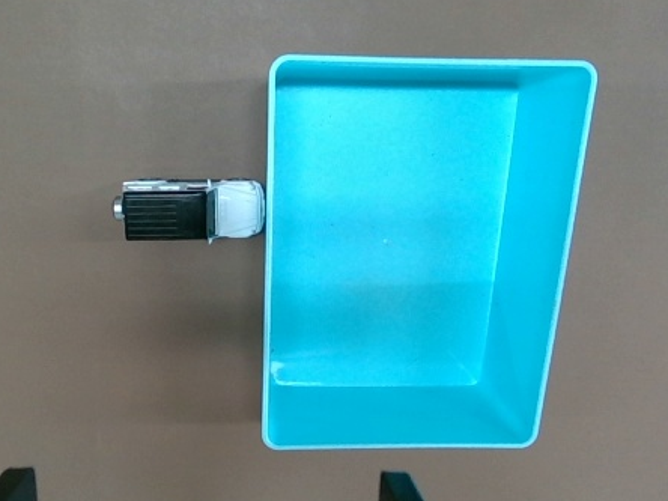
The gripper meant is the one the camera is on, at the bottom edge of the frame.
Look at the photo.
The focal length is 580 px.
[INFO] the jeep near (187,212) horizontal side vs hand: Left.
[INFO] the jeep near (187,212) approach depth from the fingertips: 34.2 centimetres.
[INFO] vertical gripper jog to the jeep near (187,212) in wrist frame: 7.3 centimetres up.
